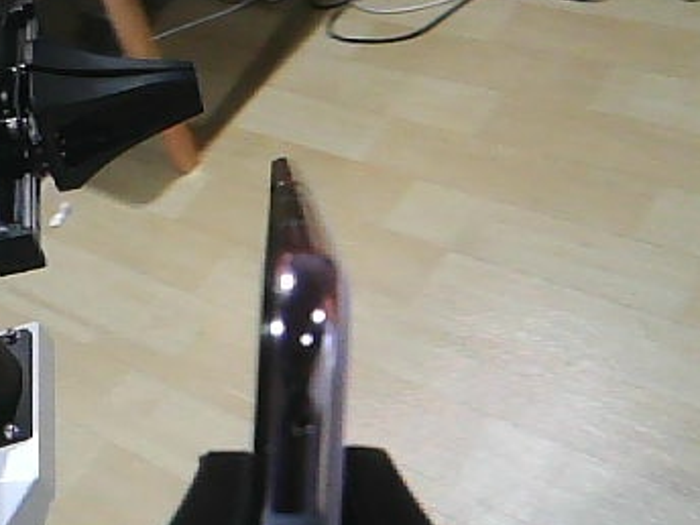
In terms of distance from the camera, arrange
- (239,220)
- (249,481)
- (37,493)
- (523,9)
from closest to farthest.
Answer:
(249,481) → (37,493) → (239,220) → (523,9)

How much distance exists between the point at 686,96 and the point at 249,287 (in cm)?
78.7

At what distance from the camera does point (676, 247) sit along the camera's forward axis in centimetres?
150.8

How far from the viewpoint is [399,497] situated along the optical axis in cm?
10.4

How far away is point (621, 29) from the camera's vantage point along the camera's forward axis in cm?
185.2

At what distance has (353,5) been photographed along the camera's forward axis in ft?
6.768

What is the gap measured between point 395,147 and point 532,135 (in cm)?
23.1

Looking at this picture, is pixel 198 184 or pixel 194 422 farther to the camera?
pixel 198 184

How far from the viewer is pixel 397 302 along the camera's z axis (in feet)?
5.041

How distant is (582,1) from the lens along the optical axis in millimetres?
1929

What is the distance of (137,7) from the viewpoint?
5.215 ft

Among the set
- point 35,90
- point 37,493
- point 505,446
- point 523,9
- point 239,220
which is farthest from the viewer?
point 523,9

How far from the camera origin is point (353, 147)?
178.6cm

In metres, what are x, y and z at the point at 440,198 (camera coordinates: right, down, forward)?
(0.148, -0.105, 1.661)

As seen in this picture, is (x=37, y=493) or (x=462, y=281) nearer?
(x=37, y=493)

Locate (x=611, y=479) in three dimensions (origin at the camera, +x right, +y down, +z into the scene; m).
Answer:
(0.327, 0.273, 1.289)

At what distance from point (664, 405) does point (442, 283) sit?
369 millimetres

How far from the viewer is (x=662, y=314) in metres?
1.436

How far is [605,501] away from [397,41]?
102.1 cm

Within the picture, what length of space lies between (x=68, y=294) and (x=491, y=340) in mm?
718

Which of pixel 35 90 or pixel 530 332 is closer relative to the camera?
pixel 35 90

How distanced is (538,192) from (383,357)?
386 mm

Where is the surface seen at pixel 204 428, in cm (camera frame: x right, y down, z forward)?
(-21.2, 24.2, 145.5)
